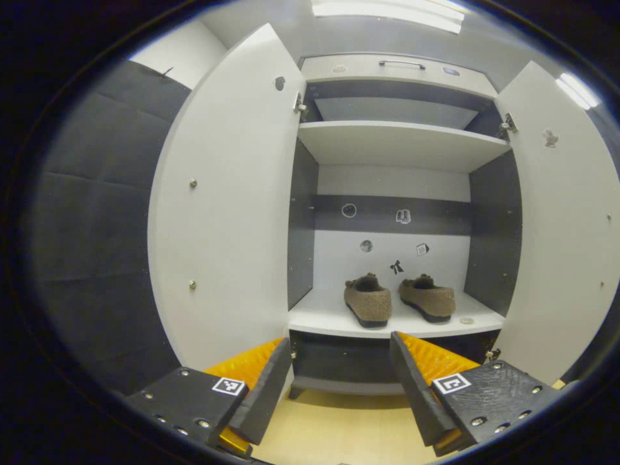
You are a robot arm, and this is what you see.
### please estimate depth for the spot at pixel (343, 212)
46.4 cm

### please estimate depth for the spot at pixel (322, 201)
47.5 cm

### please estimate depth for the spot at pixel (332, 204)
46.9 cm

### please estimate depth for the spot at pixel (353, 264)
45.7 cm

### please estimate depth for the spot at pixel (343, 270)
46.3 cm

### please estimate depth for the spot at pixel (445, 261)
39.7 cm

